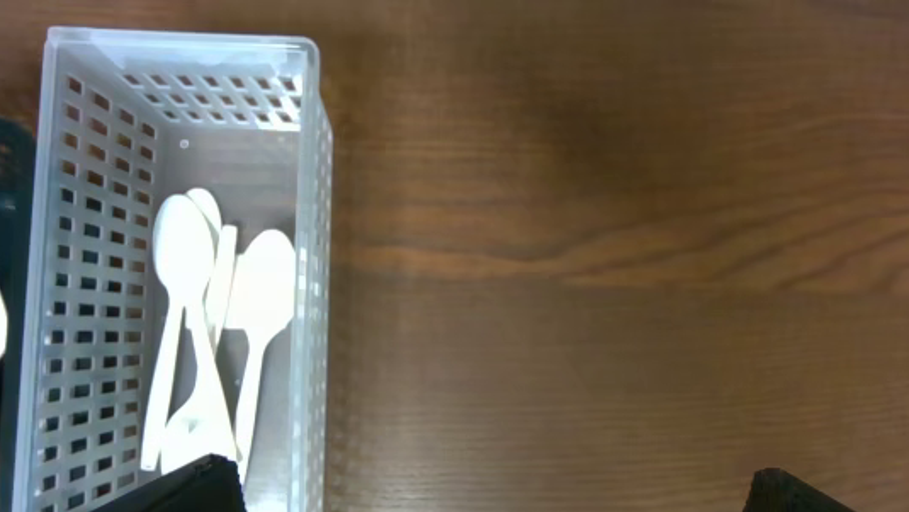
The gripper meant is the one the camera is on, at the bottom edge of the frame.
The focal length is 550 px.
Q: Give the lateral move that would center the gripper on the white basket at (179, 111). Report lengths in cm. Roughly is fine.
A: 18 cm to the left
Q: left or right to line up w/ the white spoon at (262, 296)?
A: Left
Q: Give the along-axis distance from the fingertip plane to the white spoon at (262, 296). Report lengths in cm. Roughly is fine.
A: 23 cm
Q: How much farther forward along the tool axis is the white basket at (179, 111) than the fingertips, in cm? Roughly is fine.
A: 26 cm
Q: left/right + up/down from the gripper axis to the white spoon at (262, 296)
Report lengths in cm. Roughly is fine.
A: 14 cm to the left, then 6 cm down
